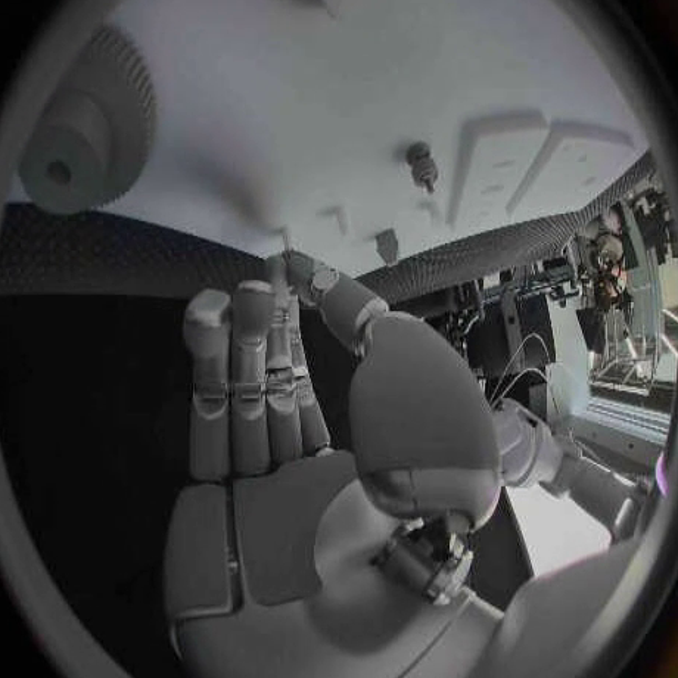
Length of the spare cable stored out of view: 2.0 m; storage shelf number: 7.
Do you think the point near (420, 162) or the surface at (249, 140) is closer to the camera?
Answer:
surface at (249, 140)
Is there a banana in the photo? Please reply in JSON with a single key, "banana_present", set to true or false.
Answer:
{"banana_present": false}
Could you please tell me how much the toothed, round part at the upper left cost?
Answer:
The photo can't show its price.
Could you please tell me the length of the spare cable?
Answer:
2.0 m
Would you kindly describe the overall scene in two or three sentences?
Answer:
A grey robotic hand with jointed fingers fills the middle of a round, fisheye view. Beyond its fingertips is a pale surface holding several parts, including a toothed round one and some flat pieces. Machinery, cables and bright lights can be seen on the right.
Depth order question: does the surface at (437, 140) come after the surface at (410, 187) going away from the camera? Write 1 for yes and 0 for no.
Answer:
0
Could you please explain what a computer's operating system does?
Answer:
It manages the computer's hardware and lets other programs run.
